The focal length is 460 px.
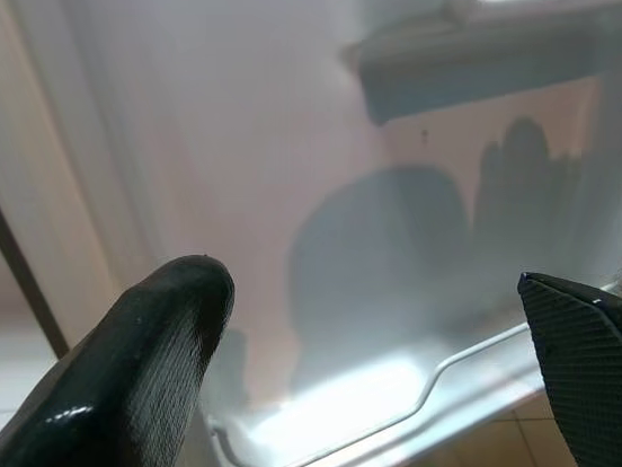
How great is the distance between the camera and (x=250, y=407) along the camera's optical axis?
0.942ft

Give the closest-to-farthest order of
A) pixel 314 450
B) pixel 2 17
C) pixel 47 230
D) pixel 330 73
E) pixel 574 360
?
pixel 574 360, pixel 2 17, pixel 47 230, pixel 330 73, pixel 314 450

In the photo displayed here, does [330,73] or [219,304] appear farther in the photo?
[330,73]

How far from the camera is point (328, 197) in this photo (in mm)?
251

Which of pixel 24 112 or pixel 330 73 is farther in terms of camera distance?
pixel 330 73

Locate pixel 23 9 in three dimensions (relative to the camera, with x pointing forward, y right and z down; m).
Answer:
(0.132, -0.080, -0.062)

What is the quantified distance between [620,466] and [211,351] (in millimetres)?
75

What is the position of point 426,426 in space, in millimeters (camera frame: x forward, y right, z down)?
(273, 70, 117)

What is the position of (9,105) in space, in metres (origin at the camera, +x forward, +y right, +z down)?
(0.145, -0.092, -0.039)

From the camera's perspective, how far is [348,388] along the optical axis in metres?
0.300

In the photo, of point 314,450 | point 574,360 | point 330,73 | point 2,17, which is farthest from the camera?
point 314,450

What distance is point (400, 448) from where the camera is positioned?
0.266 meters

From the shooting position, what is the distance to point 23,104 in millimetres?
145

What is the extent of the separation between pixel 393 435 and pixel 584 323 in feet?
0.718

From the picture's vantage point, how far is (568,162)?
28.5cm

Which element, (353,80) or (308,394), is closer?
(353,80)

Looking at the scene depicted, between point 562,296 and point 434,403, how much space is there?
0.221 metres

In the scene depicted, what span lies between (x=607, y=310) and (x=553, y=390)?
0.024 meters

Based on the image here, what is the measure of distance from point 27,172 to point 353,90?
0.141m

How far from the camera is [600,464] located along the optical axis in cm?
7.1

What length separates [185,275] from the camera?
88mm

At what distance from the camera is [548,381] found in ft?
0.299

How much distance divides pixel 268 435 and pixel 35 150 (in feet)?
0.663
